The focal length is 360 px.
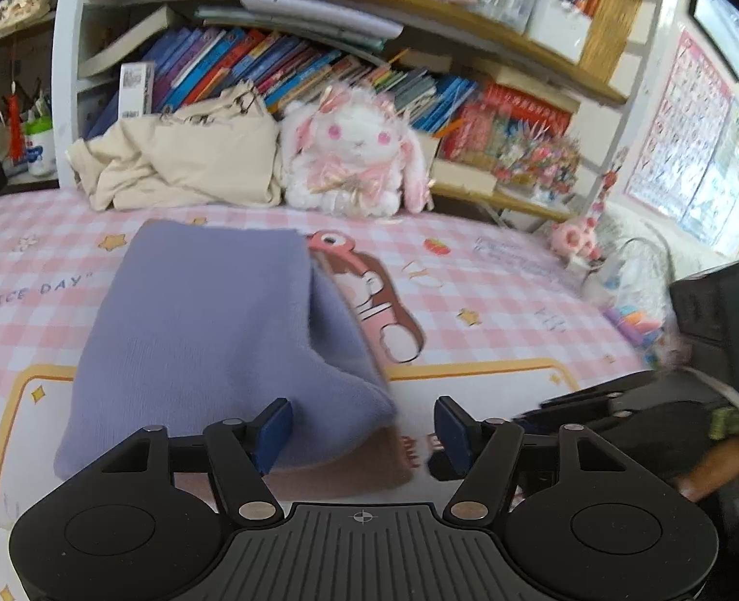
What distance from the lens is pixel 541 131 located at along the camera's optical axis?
1.857 feet

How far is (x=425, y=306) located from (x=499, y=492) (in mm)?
306

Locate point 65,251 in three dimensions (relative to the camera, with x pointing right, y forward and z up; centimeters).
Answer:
(-34.1, 29.8, 6.1)

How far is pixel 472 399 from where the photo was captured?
0.922 ft

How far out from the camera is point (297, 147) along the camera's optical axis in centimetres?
42.7

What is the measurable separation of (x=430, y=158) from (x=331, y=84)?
0.686 ft

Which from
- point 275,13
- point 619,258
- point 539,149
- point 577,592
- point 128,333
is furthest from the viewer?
point 539,149

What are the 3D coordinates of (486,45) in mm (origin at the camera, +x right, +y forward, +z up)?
(203, 492, 447)

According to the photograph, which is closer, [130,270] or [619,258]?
[130,270]

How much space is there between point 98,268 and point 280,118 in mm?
349

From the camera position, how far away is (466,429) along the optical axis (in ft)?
0.350

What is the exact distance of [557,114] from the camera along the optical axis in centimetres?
57.3

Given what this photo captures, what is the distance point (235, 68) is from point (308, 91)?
12.3 centimetres

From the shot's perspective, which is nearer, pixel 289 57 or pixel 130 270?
pixel 130 270

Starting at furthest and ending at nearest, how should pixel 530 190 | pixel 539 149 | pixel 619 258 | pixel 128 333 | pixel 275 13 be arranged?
1. pixel 530 190
2. pixel 539 149
3. pixel 619 258
4. pixel 275 13
5. pixel 128 333

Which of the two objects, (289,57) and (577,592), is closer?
(577,592)

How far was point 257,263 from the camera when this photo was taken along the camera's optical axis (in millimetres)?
268

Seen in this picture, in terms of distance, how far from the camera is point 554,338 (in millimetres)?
381

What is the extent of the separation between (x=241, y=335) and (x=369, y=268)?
20.6 centimetres

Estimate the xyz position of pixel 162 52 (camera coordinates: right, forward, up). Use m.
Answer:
(-0.317, 0.394, 0.390)

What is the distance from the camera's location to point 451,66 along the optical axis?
558 mm

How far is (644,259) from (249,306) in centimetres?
60.7

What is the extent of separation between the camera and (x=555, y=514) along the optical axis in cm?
5.2
